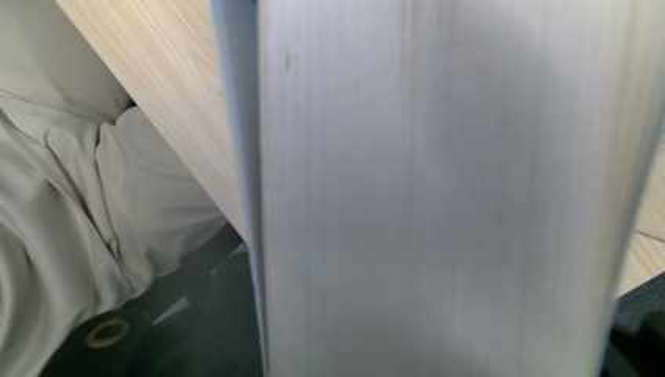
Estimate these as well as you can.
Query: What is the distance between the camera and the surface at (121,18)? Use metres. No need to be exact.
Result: The camera is 0.31 metres from the surface at (121,18).
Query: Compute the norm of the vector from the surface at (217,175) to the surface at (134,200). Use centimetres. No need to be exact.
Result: roughly 14 centimetres
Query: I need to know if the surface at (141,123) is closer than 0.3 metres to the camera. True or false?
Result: False.
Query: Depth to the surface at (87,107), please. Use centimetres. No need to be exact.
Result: About 43 centimetres.
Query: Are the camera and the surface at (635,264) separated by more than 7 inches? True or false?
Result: True.
